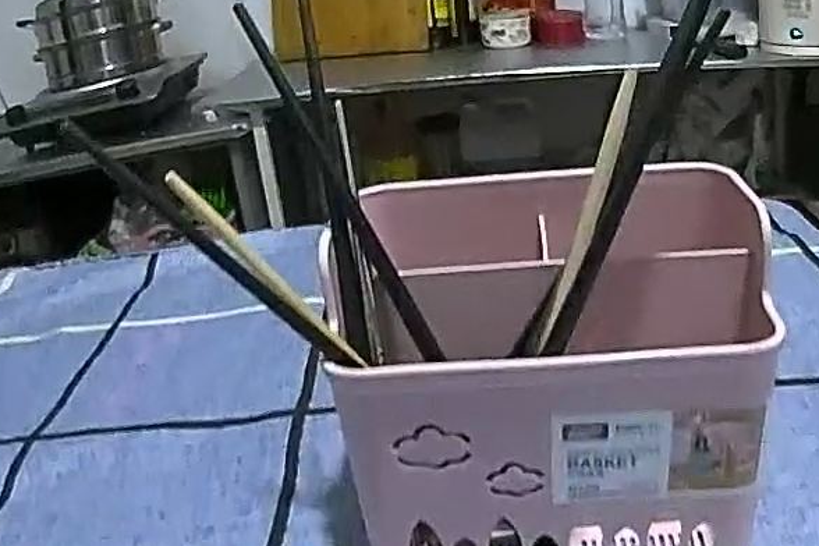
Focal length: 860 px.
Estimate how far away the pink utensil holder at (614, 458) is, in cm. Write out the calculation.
True size ≈ 13.7 cm
Opposite edges: (337, 412), (772, 385)
Apparent size = √((772 - 337)² + (412 - 385)²) = 436 px
Depth = focal length · true size / apparent size = 860 · 13.7 / 436 = 27.0 cm
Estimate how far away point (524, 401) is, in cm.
26.0
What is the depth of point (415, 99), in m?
1.609
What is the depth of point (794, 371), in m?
0.425
